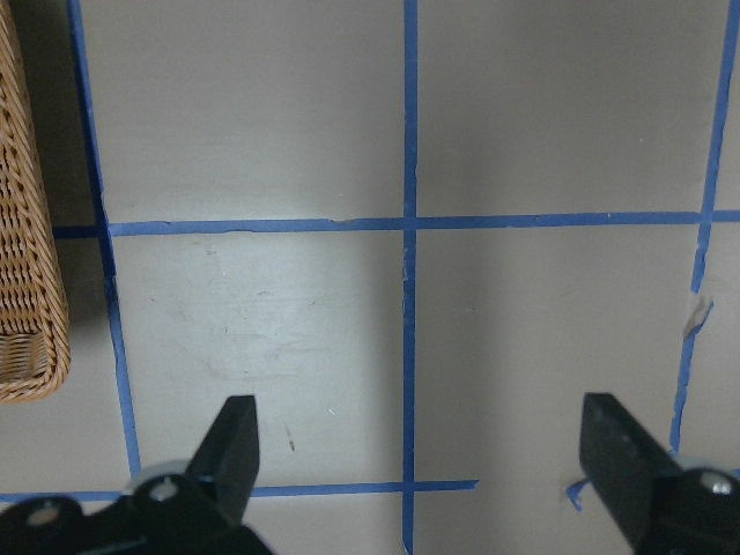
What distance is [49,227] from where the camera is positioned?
1.227ft

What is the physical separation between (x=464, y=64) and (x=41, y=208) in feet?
1.05

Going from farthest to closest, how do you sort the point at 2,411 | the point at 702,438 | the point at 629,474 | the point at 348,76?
1. the point at 702,438
2. the point at 2,411
3. the point at 348,76
4. the point at 629,474

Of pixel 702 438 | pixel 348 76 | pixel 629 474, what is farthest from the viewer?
pixel 702 438

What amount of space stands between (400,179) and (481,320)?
0.438 feet

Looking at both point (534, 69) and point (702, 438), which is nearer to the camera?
point (534, 69)

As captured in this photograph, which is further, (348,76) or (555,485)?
(555,485)

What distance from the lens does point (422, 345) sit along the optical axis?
1.457ft

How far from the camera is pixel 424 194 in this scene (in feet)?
1.39

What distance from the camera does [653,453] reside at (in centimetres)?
9.9

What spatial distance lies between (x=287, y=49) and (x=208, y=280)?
7.43 inches

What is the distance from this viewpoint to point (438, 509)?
0.47 metres

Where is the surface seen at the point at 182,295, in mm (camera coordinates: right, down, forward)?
(-155, 15, 429)

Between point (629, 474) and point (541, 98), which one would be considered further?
point (541, 98)

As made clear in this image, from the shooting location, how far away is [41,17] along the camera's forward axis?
392mm

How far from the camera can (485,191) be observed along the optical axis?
0.43 metres

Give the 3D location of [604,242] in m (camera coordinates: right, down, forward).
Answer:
(0.187, -0.028, 0.437)

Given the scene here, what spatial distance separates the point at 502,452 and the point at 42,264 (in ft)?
1.26

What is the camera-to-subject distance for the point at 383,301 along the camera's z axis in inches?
17.20

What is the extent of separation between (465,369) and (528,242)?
0.386ft

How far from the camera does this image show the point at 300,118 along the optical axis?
41.1cm

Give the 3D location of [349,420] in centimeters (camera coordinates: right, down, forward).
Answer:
(-2.1, 12.2, 45.2)

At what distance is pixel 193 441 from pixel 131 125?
260 millimetres
